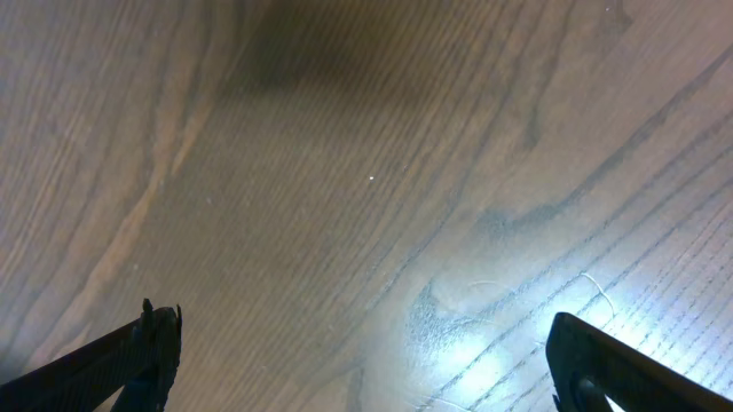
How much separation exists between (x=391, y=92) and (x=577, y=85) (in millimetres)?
103

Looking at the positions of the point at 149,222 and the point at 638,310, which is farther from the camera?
the point at 149,222

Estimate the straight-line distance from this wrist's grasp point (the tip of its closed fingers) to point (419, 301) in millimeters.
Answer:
148

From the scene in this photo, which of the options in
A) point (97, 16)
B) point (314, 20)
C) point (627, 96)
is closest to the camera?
point (627, 96)

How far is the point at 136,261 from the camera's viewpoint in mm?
271

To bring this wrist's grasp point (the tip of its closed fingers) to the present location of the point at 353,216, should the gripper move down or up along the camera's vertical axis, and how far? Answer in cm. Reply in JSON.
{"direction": "up", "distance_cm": 2.7}

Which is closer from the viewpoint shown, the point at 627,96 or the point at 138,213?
the point at 627,96

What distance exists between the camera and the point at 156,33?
0.805 feet

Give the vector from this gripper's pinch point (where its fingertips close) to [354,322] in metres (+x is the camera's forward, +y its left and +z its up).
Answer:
(0.151, 0.005, -0.043)

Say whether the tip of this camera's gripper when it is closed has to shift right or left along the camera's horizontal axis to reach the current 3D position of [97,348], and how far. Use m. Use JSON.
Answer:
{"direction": "left", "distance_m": 0.050}

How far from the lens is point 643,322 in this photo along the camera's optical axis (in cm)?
21.3

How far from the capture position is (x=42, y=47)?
0.863 feet

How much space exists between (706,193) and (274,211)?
0.25m

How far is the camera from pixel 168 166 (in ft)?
0.84

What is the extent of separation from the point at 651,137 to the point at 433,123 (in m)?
0.12

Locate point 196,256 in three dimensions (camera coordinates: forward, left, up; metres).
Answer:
(0.261, 0.118, -0.037)

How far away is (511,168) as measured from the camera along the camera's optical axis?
215 millimetres

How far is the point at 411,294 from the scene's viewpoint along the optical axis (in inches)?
9.28

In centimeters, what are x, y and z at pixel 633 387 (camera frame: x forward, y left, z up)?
(6.6, -4.9, -3.3)

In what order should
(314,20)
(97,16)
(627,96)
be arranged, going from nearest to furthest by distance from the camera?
(627,96) → (314,20) → (97,16)

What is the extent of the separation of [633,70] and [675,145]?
4.6 cm

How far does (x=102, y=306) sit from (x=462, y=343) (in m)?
0.27

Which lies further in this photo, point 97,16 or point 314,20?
point 97,16

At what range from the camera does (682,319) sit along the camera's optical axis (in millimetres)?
209

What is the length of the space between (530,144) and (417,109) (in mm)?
68

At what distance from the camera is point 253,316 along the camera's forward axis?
259 millimetres

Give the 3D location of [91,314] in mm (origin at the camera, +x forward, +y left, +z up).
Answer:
(285, 211, -85)
